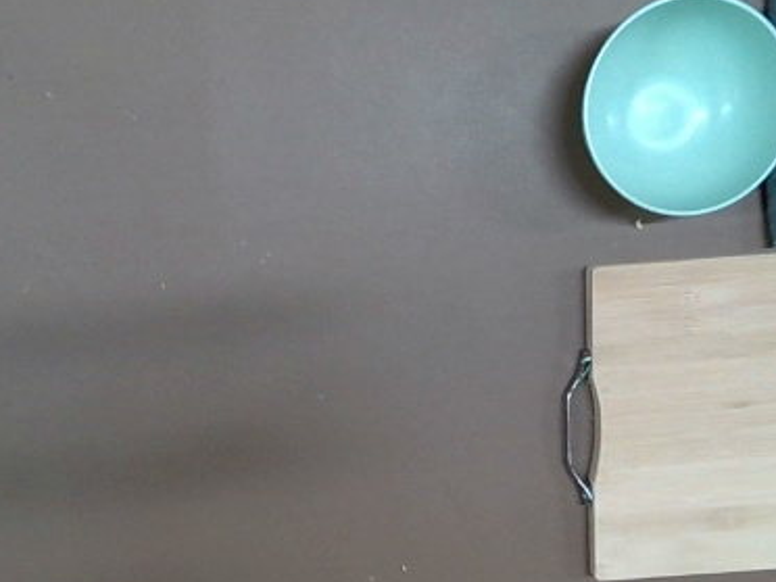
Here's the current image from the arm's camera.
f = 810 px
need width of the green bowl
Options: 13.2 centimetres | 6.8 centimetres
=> 13.2 centimetres
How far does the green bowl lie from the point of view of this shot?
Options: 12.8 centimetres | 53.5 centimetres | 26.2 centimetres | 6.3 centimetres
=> 53.5 centimetres
